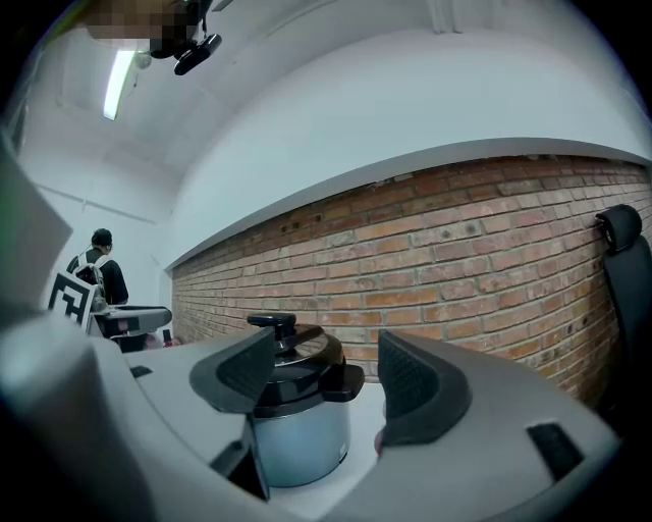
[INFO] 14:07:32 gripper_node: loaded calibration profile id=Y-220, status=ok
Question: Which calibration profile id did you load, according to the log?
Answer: Y-220

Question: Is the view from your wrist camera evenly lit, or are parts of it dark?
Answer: Bright in the middle, dark at the corners

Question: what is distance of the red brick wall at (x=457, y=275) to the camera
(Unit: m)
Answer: Approx. 0.379 m.

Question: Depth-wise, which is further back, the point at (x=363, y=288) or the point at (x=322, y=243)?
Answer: The point at (x=322, y=243).

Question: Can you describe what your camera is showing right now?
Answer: A fisheye view shows a light blue pot with a dark lid between two black gripper fingers, with a brick wall behind it and someone in dark clothes and a cap in the background on the left.

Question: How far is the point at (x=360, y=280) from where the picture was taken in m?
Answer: Approx. 0.517 m.

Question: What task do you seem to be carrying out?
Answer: I seem to be gripping or about to grip a pot by positioning the gripper jaws on either side of it.

